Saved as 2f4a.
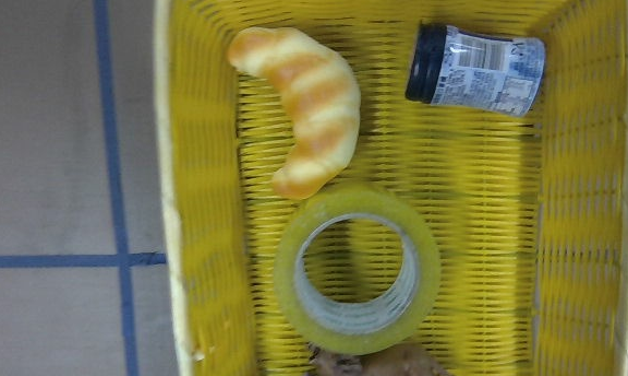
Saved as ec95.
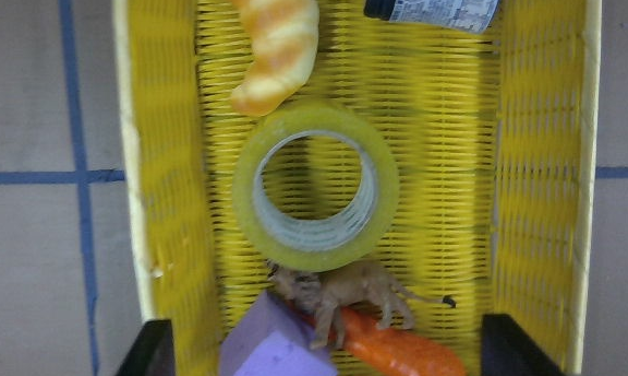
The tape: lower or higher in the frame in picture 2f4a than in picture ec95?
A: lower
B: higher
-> A: lower
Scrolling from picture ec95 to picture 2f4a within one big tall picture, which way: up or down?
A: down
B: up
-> B: up
